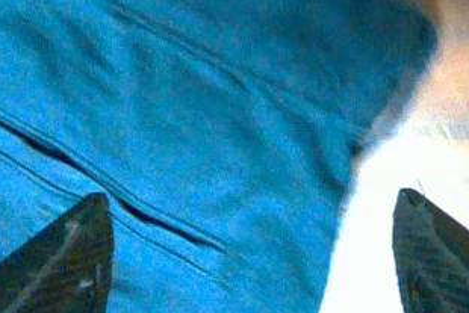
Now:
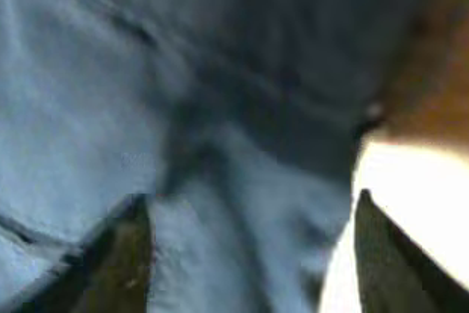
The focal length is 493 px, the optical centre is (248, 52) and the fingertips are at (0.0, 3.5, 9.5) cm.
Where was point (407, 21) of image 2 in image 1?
[390, 78]
